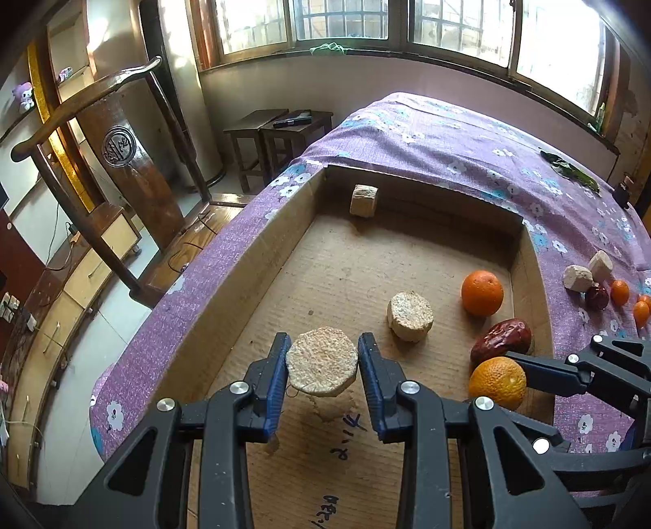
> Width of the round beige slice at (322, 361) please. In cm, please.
3.1 centimeters.
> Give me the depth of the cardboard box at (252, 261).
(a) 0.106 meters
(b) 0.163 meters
b
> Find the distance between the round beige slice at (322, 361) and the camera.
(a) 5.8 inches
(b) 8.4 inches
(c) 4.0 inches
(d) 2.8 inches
c
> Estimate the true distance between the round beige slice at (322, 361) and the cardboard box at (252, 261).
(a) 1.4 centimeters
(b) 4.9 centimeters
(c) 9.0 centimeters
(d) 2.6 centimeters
c
